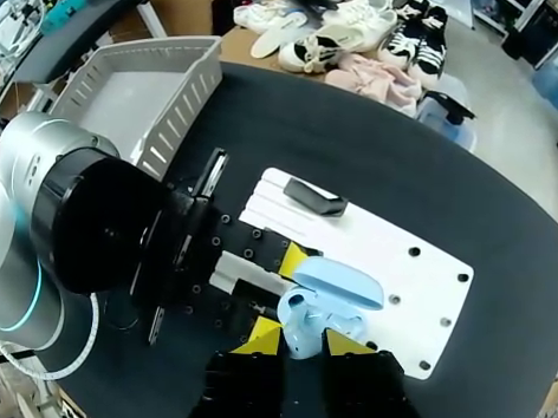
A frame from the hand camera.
Between point <454, 108> and point <233, 209>, the one closer to the camera is point <233, 209>.
Between point <174, 301> and point <291, 26>, the one more in the foreground is point <174, 301>.
The camera depth at point <439, 98> is 0.956 metres.
Looking through the camera, point <313, 320> is about 0.107 metres away.
The range from the camera to point <369, 300> is 0.106 metres.
A straight line from point <454, 108> to point <233, 209> would be 1.202 metres long.
